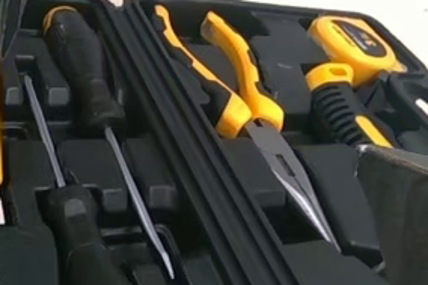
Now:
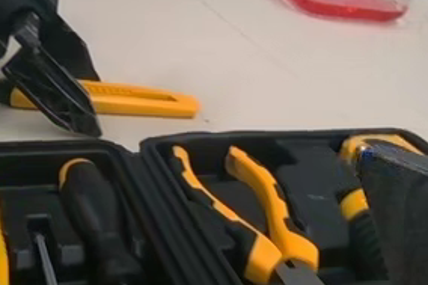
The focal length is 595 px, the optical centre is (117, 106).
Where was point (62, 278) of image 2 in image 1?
[49, 116]
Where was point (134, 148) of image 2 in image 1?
[118, 2]
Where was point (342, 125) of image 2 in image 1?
[312, 4]
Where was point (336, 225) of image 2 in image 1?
[301, 93]
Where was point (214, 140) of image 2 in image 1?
[193, 4]
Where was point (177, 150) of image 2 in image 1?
[158, 8]
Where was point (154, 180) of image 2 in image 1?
[137, 34]
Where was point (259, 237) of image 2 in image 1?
[233, 96]
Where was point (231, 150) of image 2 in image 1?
[208, 15]
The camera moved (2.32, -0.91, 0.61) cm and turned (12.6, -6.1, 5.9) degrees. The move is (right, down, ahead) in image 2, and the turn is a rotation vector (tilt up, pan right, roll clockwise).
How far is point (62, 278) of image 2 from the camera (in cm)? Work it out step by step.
In image 1: (49, 116)
Lens distortion: small
With the camera's turn undone = (49, 116) rotated by (-12.6, 6.1, -5.9) degrees = (120, 253)
Shift in x = 120 - 62 = 58 px
Pixels from centre = 120 - 117 = 3 px
Depth = (focal length * move right - pixels from centre * move ahead) / shift = (595 * 2.32 - 3 * 0.61) / 58 = (1380.4 - 1.83) / 58 = 1378.57 / 58 = 23.8 cm
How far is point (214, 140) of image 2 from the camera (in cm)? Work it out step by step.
In image 1: (193, 4)
Lens distortion: small
With the camera's turn undone = (193, 4) rotated by (-12.6, 6.1, -5.9) degrees = (253, 125)
Shift in x = 253 - 214 = 39 px
Pixels from centre = 253 - 117 = 136 px
Depth = (focal length * move right - pixels from centre * move ahead) / shift = (595 * 2.32 - 136 * 0.61) / 39 = (1380.4 - 82.96) / 39 = 1297.44 / 39 = 33.3 cm
